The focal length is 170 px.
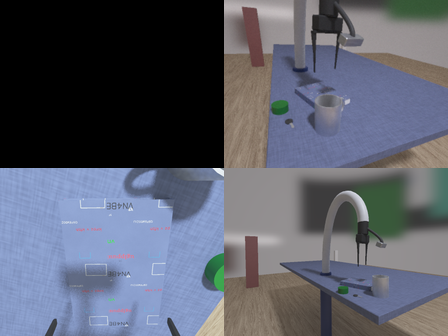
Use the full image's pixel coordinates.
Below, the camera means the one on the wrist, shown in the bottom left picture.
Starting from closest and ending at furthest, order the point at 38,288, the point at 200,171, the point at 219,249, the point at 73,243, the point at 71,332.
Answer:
1. the point at 200,171
2. the point at 73,243
3. the point at 219,249
4. the point at 38,288
5. the point at 71,332

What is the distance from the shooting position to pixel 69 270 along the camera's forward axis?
21.2 cm

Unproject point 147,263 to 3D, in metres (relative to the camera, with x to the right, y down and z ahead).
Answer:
(0.045, 0.014, 0.210)

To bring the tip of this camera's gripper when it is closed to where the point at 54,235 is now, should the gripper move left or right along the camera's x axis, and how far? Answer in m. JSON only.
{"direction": "left", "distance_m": 0.075}

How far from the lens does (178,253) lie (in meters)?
0.229

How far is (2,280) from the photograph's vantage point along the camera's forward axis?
0.797 ft

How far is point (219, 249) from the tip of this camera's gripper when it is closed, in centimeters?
18.5

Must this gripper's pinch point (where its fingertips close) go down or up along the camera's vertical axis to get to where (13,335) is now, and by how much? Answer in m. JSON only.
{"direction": "down", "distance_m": 0.089}

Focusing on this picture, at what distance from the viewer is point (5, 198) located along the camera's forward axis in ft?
0.652

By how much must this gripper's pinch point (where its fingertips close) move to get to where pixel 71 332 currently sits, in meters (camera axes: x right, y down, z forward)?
(-0.069, 0.083, 0.154)

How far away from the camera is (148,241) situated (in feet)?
0.650

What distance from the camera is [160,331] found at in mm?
287

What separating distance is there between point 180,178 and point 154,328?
0.234 metres

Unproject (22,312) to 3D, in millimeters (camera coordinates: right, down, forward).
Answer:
(-143, 96, 266)

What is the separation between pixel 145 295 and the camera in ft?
0.751

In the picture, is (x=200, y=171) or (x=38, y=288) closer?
(x=200, y=171)

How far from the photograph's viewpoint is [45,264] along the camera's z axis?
23.4 cm

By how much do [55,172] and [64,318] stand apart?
0.218 meters

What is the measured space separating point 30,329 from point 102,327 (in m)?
0.122

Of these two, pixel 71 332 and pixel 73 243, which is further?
pixel 71 332

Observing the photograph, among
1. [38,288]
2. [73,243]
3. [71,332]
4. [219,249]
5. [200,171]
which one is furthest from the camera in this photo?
[71,332]

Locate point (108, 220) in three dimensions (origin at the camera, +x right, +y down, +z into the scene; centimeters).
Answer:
(-0.4, -3.6, 18.8)

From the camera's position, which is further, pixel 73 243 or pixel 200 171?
pixel 73 243

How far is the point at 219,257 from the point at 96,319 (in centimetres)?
19.2

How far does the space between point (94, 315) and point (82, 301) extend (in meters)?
0.029

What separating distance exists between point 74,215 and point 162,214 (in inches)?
3.84

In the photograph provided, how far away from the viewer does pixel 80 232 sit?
0.193 meters
